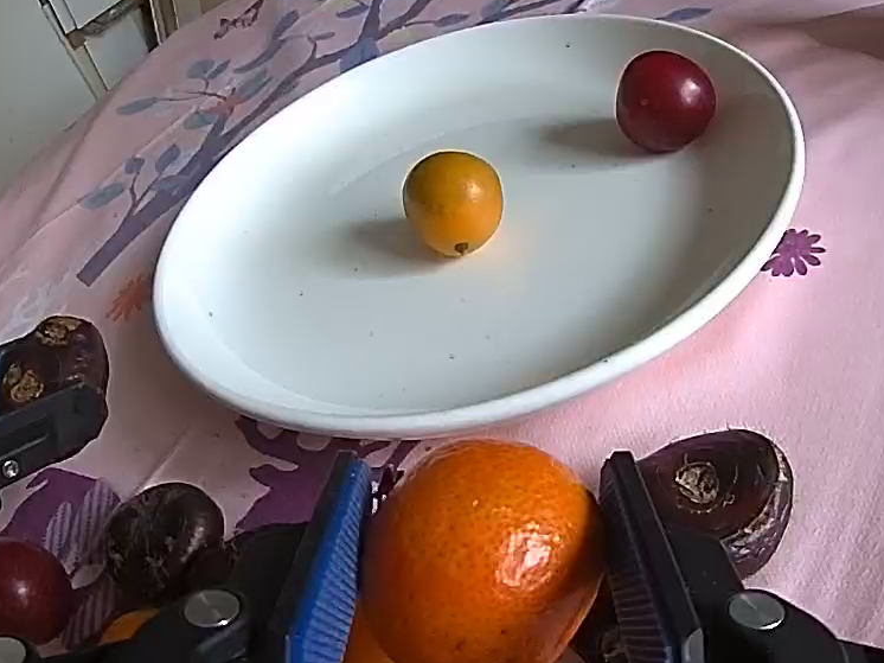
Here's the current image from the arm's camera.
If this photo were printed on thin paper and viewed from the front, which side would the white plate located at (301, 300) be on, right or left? Left.
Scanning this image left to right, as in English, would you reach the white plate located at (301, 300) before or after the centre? Before.
